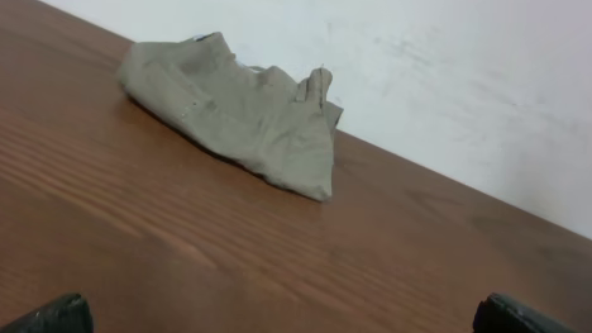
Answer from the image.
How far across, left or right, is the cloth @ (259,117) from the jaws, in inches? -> 1.2 in left
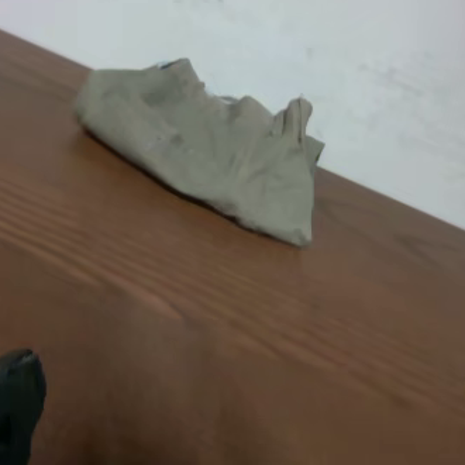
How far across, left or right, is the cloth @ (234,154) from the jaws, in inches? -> 1.1 in left
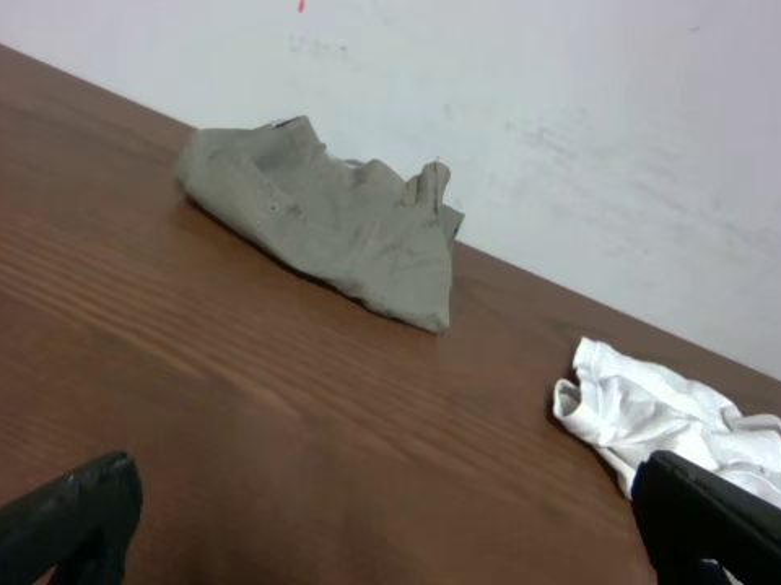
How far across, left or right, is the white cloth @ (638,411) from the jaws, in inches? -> 7.8 in right
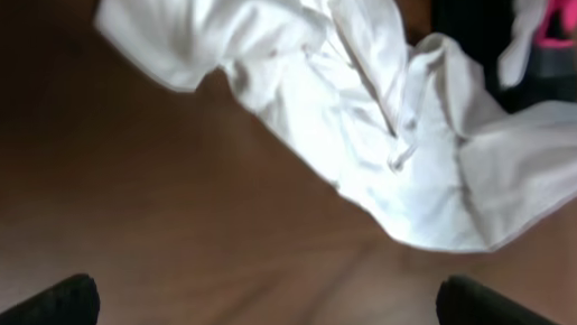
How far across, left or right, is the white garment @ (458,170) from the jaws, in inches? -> 8.1 in right
